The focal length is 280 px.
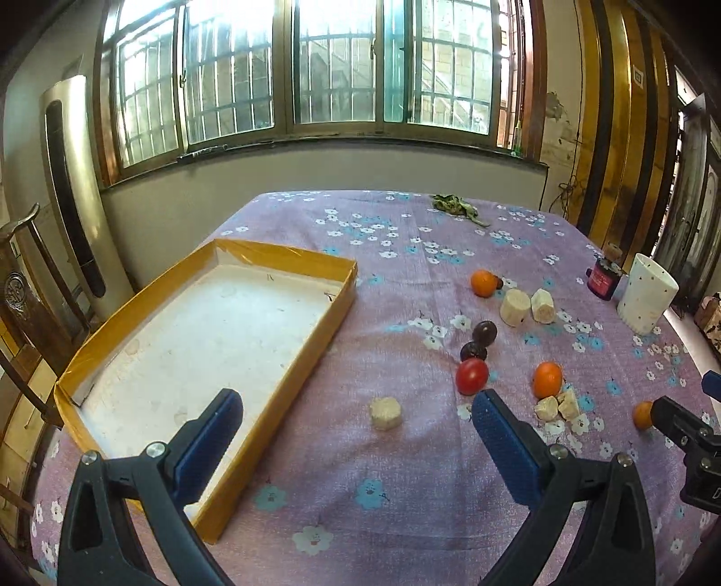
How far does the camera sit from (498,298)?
0.33 metres

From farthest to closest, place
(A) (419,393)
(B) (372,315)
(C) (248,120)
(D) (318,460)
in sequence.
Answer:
1. (C) (248,120)
2. (B) (372,315)
3. (A) (419,393)
4. (D) (318,460)

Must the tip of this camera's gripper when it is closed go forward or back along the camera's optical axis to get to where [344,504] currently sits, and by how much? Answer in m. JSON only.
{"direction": "forward", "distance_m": 0.024}

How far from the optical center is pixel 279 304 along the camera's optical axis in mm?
317

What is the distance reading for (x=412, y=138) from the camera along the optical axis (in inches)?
43.61

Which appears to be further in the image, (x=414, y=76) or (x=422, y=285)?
(x=414, y=76)

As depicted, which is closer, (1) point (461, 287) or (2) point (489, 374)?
(2) point (489, 374)

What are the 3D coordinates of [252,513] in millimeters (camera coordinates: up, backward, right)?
(-140, -144, -72)

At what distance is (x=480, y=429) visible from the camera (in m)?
0.10

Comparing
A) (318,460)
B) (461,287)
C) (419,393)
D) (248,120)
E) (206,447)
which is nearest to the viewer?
(206,447)

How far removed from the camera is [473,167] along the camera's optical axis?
115.4 cm

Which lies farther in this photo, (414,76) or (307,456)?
(414,76)

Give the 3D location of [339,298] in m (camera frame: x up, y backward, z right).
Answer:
(0.012, -0.271, -0.016)

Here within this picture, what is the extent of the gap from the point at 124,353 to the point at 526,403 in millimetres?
426

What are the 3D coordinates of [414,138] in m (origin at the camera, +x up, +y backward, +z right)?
(0.843, -1.147, 0.285)

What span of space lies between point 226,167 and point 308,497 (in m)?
1.49

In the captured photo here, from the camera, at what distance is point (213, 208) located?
1.32 metres

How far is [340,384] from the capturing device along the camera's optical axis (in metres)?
0.24

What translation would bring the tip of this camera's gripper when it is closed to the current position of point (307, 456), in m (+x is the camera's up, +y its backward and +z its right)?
(-0.073, -0.052, -0.036)

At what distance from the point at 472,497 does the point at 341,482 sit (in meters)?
0.10

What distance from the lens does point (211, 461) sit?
75mm

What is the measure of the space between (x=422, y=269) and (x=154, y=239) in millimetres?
1796

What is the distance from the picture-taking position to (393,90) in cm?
104.7

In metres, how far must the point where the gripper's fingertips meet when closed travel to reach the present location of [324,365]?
0.13

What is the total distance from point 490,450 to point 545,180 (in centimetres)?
161.8

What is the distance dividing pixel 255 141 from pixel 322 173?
1.341ft

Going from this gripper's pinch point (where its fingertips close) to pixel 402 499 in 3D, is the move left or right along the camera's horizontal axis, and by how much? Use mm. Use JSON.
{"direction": "right", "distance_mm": 32}
